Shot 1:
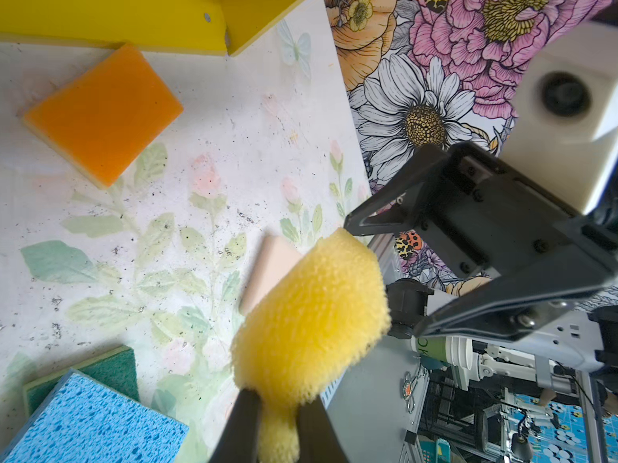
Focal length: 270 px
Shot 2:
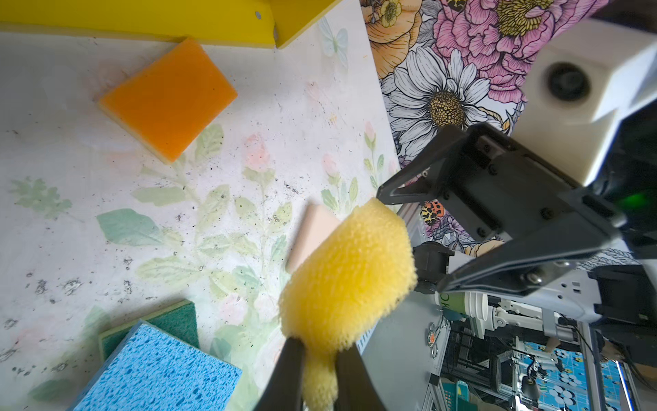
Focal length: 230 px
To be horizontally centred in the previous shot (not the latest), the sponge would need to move right.
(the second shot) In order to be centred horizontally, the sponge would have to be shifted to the right.
